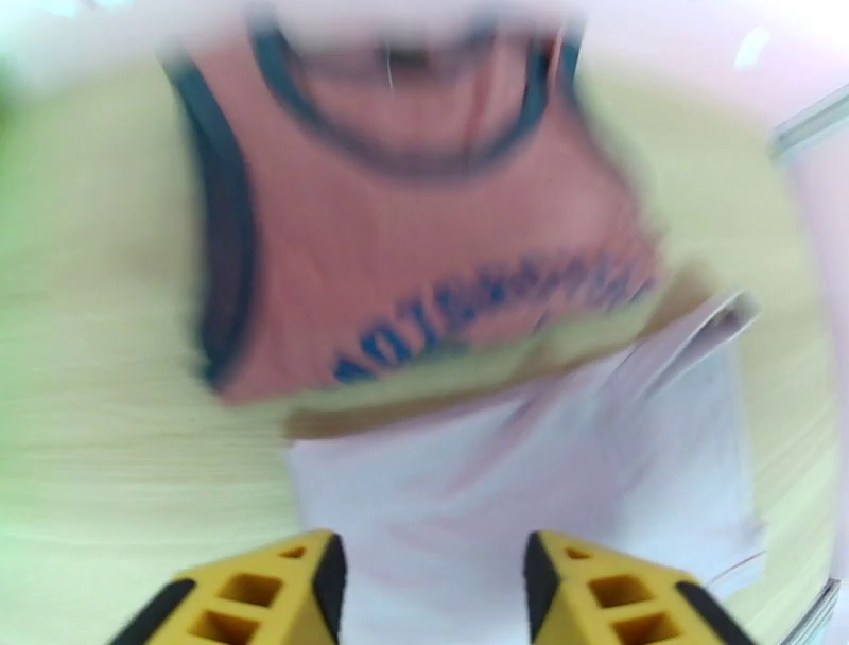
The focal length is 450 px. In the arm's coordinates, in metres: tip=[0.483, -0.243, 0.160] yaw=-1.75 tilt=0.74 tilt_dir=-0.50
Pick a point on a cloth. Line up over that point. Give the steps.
Cloth: at (620, 453)
Where the gripper would land: (355, 477)
Offset right in the image ≈ 0.173 m
Offset up in the image ≈ 0.006 m
Image right, in the arm's axes = (cos(yaw), sin(yaw)) = (cos(-1.75), sin(-1.75)) = (-0.178, -0.984)
Image up, in the arm's axes = (-sin(yaw), cos(yaw)) = (0.984, -0.178)
Move = offset right × image right + offset up × image up = 0.173 × (-0.178, -0.984) + 0.006 × (0.984, -0.178) = (-0.025, -0.171) m
New position = tip + move = (0.483, -0.243) + (-0.025, -0.171) = (0.458, -0.414) m
Length of the move = √((-0.025)² + (-0.171)²) = 0.173 m
Already lined up (within 0.02 m)? 0.173 ≥ 0.02, so no
